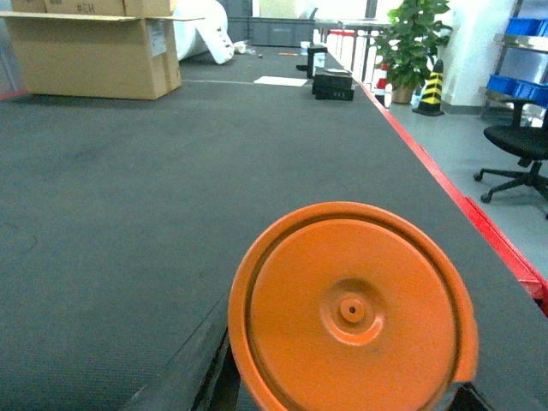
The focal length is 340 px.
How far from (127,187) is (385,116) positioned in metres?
0.811

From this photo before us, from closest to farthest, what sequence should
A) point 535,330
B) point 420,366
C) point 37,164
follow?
point 420,366
point 535,330
point 37,164

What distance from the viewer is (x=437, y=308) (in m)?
0.066

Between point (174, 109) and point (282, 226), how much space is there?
3.680 ft

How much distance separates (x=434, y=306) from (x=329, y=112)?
109.4 cm

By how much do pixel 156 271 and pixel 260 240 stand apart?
39.5 cm

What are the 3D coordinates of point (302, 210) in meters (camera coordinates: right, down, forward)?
(0.005, -0.001, 0.069)

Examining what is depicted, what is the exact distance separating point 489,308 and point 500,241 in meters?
0.166

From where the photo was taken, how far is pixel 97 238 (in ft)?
1.589

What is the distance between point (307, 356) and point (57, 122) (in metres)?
1.094

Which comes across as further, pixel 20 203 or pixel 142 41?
pixel 142 41

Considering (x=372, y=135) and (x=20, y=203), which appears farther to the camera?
(x=372, y=135)

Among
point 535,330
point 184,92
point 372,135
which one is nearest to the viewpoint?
point 535,330

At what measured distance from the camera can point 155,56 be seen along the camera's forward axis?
1138 mm

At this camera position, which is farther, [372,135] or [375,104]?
[375,104]

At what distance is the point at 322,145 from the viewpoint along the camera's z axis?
84.5cm

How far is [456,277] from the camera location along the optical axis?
0.067m

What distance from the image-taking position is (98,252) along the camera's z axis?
45.7 cm

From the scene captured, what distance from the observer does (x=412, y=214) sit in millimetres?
578

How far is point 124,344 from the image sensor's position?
0.338m

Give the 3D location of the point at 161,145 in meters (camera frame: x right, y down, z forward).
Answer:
(-0.282, -0.163, 0.814)

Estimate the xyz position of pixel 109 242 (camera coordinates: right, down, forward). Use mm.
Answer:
(-237, 40, 475)

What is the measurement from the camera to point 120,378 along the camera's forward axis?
0.312m
